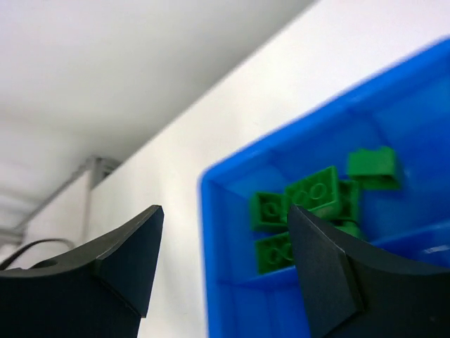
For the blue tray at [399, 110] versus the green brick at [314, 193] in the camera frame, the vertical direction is up.
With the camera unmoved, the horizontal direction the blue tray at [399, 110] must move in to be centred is left.
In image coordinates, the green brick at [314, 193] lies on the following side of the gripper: right.
